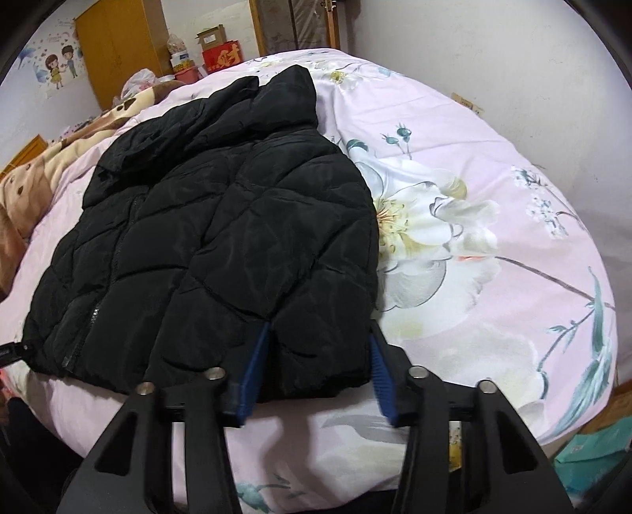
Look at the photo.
Question: Give me the depth of the spot at pixel (292, 90). Reply in plain English.
Answer: Roughly 29.0 centimeters from the viewpoint.

Question: what is distance of the spot at pixel (397, 88) to the camera
Reply in plain English.
Answer: Close to 31.9 centimeters.

Question: Which is further off, the spot at pixel (121, 265) or the spot at pixel (459, 389)? Reply in plain English.
Answer: The spot at pixel (121, 265) lies farther out.

Question: What's the z-distance of the spot at pixel (436, 86) from the camera? Reply in plain English.
Answer: Approximately 102.1 centimeters.

Question: How far is the spot at pixel (484, 344) from where the picture was taken? Reply in plain English.
Answer: 9.8 centimeters or so.

Question: Could you estimate how far the spot at pixel (248, 454) is from the camera? Reply in plain English.
Answer: Depth: 10.7 centimeters.

